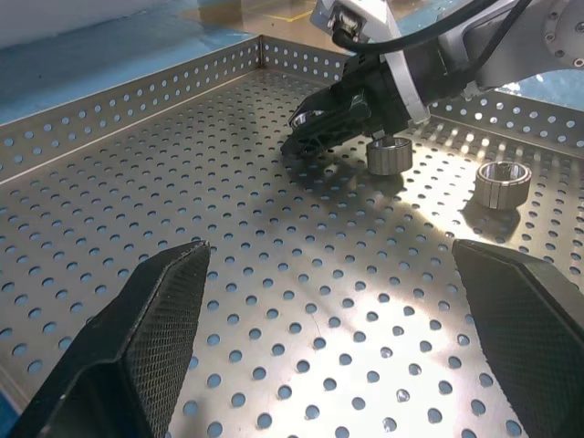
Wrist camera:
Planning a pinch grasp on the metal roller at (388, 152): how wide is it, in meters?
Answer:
0.034 meters
